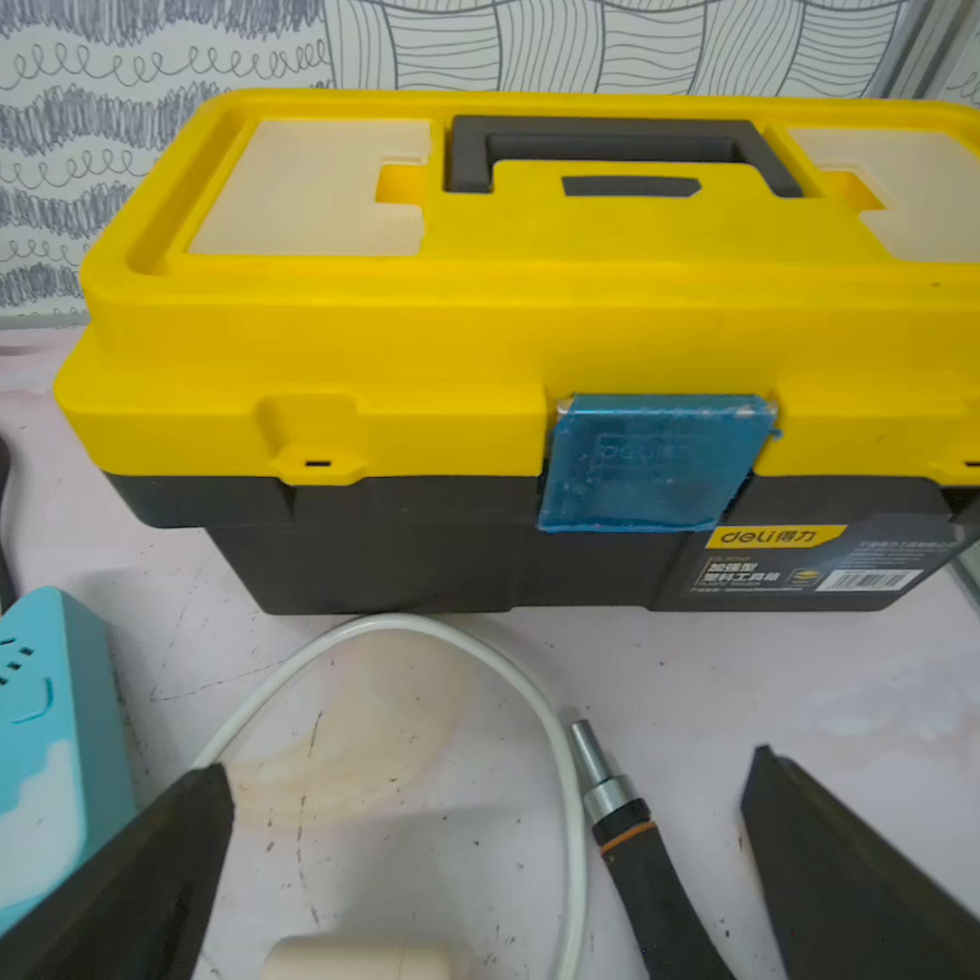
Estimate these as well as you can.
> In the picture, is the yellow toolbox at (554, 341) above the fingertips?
yes
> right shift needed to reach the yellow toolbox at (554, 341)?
yes
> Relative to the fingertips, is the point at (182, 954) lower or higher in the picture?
lower
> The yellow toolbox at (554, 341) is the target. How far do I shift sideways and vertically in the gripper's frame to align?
right: 19 mm and up: 52 mm
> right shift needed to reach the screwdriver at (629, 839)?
yes
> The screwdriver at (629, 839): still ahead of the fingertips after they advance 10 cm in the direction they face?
no
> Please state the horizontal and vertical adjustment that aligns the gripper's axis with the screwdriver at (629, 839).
right: 57 mm and down: 125 mm
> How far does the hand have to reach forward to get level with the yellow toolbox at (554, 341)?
~90 mm
